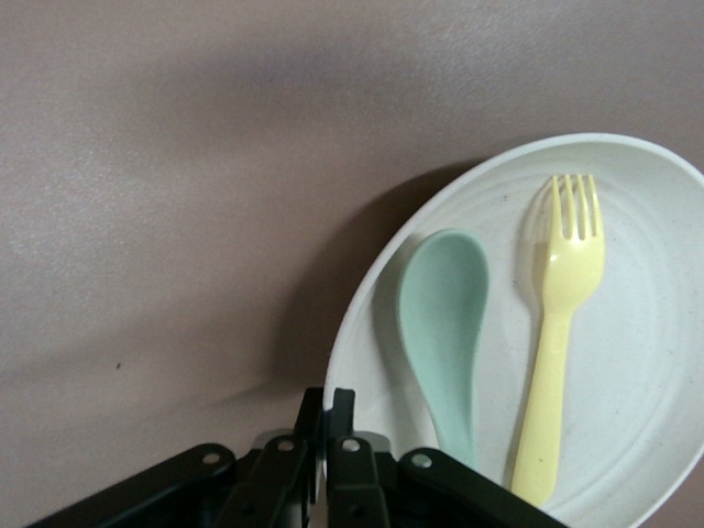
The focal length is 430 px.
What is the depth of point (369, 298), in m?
0.156
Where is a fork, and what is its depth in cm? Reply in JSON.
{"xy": [575, 252], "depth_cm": 17.4}
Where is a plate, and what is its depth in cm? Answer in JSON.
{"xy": [634, 395], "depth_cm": 20.9}
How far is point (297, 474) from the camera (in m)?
0.105
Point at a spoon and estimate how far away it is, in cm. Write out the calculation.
Position in the image: (443, 285)
Endpoints: (432, 421), (448, 229)
Size in the image = √((448 - 432)² + (421 - 229)²) = 193 px
Actual size ≈ 7.3 cm
Depth = focal length · actual size / size in the image = 430 · 7.3 / 193 = 16.3 cm
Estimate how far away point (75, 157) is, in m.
0.131
